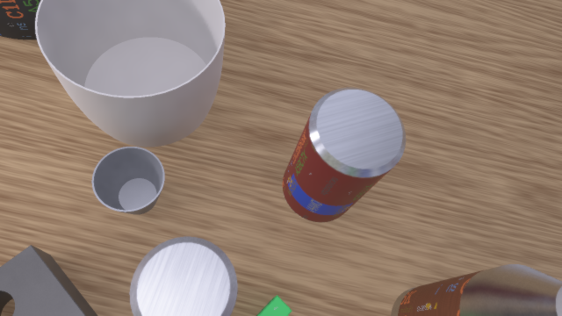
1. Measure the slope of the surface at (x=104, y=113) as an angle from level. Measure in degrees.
88°
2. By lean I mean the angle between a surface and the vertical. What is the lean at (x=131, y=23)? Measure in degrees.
8°
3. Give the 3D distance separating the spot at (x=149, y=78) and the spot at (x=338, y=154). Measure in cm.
21.7 cm
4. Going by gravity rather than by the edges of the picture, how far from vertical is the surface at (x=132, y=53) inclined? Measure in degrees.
90°
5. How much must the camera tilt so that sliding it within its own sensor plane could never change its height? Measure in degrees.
25°
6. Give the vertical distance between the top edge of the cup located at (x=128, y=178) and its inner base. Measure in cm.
4.2 cm
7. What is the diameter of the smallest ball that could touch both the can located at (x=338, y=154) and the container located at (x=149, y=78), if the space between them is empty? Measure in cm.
8.0 cm
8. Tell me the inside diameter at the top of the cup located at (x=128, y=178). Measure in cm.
5.0 cm
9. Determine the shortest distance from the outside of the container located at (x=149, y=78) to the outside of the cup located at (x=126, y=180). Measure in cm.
1.3 cm
